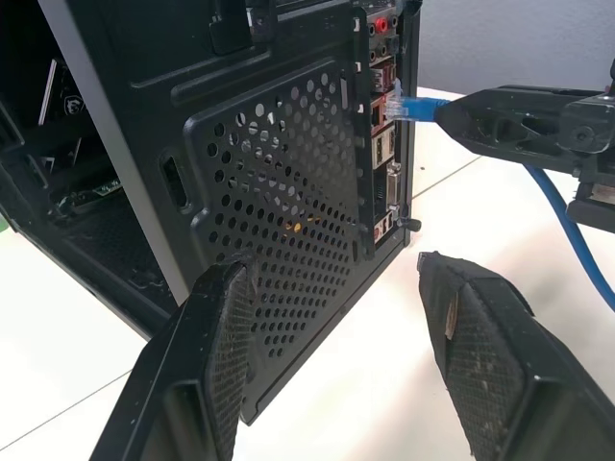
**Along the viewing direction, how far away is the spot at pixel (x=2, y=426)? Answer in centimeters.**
20.5 cm.

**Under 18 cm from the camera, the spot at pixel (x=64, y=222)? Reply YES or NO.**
NO.

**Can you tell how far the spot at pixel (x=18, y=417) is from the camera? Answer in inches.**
8.2 in.

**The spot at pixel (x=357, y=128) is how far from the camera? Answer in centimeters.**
19.9 cm.

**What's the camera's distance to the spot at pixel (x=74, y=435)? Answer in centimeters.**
19.7 cm.

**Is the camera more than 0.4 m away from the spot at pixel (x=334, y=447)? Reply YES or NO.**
NO.

